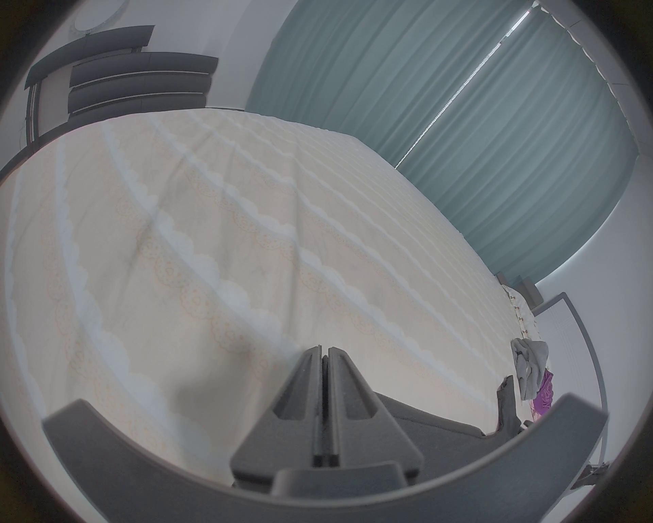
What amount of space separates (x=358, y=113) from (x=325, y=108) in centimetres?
32.1

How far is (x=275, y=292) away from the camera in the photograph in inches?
4.85

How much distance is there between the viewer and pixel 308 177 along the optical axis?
0.862ft

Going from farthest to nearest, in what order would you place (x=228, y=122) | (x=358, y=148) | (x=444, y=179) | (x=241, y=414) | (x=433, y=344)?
(x=444, y=179), (x=358, y=148), (x=228, y=122), (x=433, y=344), (x=241, y=414)

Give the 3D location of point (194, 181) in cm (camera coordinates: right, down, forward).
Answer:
(-13.3, -8.1, 14.3)

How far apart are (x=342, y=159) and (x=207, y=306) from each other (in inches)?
18.76

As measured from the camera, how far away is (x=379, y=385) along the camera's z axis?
121 mm

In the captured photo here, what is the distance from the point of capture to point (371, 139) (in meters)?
1.243

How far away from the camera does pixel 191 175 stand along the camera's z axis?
0.146 metres

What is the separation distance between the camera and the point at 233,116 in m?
0.285

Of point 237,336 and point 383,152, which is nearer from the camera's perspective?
point 237,336

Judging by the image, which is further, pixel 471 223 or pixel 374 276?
pixel 471 223

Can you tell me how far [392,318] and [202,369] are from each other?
0.550 feet

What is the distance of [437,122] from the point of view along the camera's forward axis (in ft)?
3.077

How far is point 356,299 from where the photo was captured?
0.163 meters

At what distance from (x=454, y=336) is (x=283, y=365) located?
0.257 meters

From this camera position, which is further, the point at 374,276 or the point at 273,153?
the point at 273,153

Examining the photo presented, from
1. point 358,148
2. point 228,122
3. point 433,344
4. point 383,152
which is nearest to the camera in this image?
point 433,344

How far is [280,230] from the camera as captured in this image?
0.162 m

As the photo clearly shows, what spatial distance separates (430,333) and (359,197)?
25.6 centimetres

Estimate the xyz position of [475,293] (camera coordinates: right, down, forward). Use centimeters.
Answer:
(42.6, 9.1, 40.5)

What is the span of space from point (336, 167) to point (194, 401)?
16.80 inches

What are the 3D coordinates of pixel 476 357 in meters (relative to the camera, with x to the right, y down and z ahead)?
(0.259, 0.164, 0.222)
